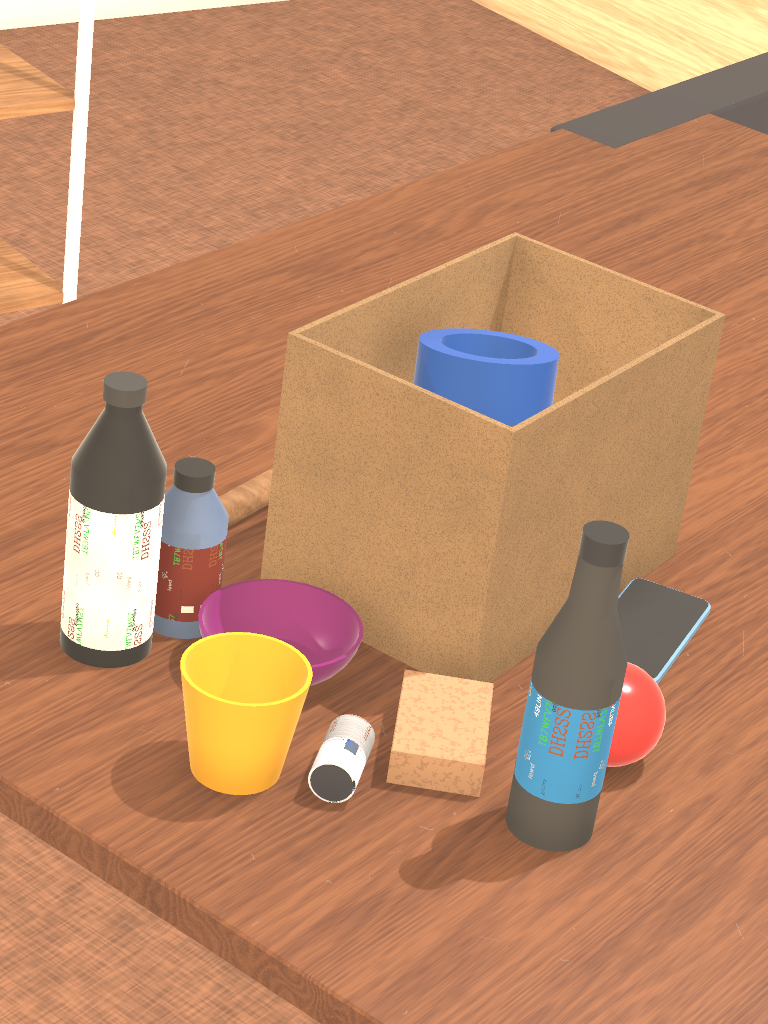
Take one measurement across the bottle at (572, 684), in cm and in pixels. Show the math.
Physical size ≈ 5.9 cm
Edges: (531, 676), (620, 694)
Size in the image = √((620 − 531)² + (694 − 676)²) = 91 px
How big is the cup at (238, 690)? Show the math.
Physical size ≈ 10.9 cm
Edges: (207, 786), (258, 634)
Size in the image = √((258 − 207)² + (786 − 634)²) = 160 px
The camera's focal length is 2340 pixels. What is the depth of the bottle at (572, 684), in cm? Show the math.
Distance = focal length × physical size / size in the image = 2340 × 5.9 / 91 = 151.7 cm
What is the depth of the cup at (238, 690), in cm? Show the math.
Distance = focal length × physical size / size in the image = 2340 × 10.9 / 160 = 159.4 cm
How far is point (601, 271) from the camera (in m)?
1.88
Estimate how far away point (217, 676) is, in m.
1.61
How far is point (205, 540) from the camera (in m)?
1.70
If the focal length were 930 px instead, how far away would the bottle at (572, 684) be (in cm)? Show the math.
Distance = focal length × physical size / size in the image = 930 × 5.9 / 91 = 60.3 cm
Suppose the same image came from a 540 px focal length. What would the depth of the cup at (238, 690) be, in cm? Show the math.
Distance = focal length × physical size / size in the image = 540 × 10.9 / 160 = 36.8 cm
